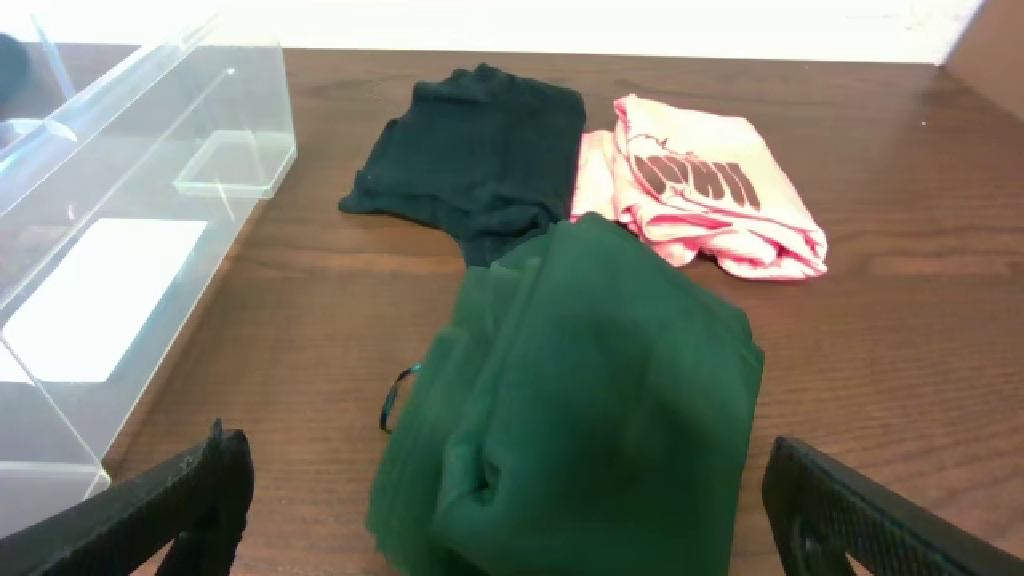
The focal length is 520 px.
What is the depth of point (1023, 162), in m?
0.439
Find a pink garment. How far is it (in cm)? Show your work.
Position in the image: (680, 176)
Edges: (580, 164), (808, 212)
Size in pixels = √((808 − 580)² + (212 − 164)²) = 233 px
Physical size ≈ 15.6 cm
Depth = focal length × physical size / size in pixels = 520 × 15.6 / 233 = 34.8 cm
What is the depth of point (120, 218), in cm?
21.2
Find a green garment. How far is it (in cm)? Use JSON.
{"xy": [560, 471], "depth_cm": 17.0}
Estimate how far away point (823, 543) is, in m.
0.081
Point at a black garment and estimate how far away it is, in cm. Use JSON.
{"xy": [468, 170], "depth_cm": 36.4}
